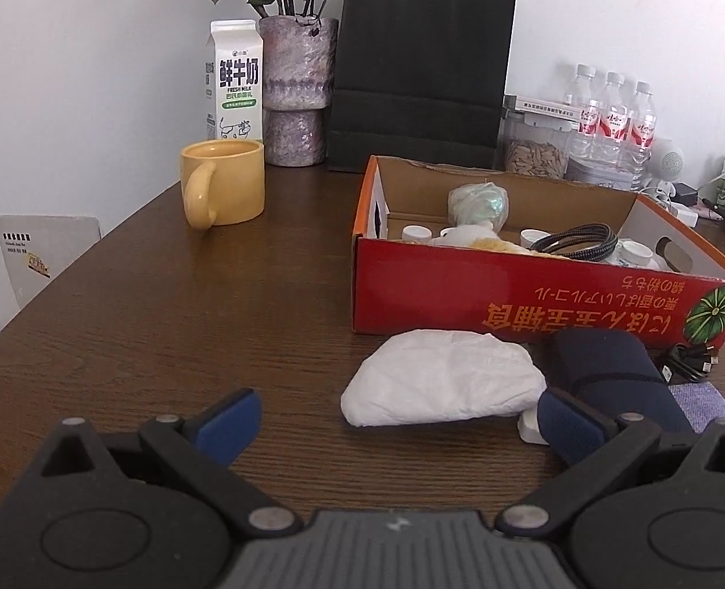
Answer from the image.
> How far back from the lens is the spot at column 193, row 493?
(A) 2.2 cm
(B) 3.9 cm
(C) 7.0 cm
(C)
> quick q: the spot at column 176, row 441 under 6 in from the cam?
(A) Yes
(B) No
(A)
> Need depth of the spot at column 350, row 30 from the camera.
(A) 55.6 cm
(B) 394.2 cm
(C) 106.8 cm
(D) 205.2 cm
(A)
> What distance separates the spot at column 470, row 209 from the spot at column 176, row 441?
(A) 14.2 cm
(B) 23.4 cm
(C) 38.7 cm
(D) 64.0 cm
(C)
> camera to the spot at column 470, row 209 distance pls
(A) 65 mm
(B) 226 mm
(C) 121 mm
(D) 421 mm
(D)
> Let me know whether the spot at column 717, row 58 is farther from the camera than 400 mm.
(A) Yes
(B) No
(A)
